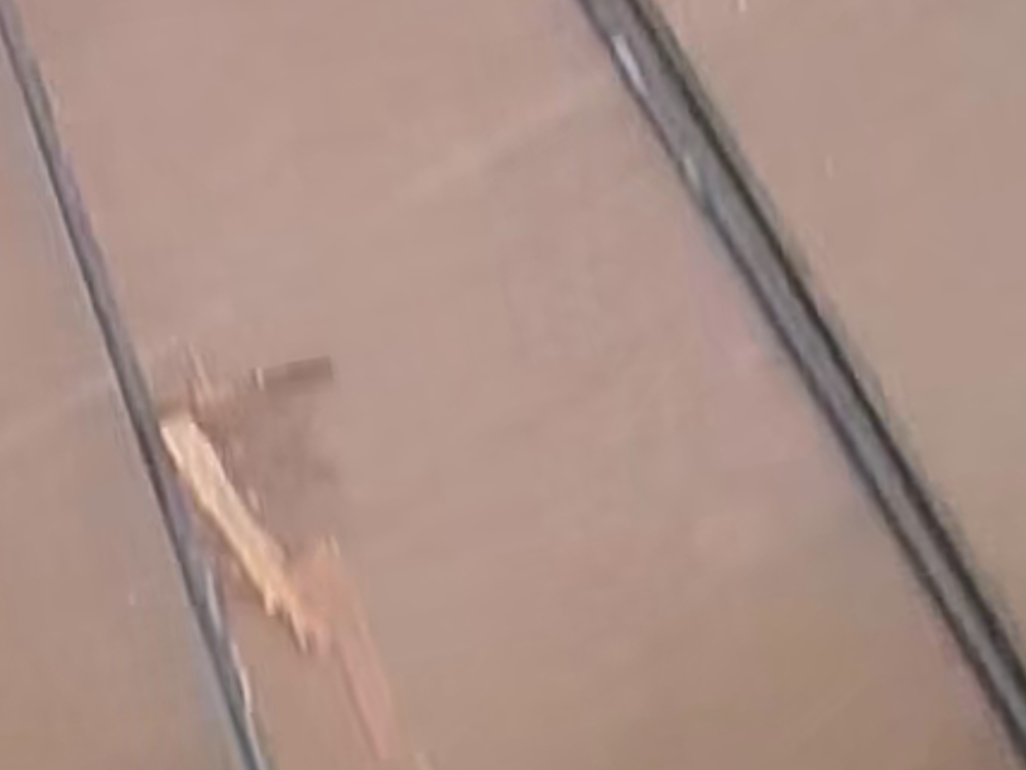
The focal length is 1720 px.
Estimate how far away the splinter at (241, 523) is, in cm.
49.7
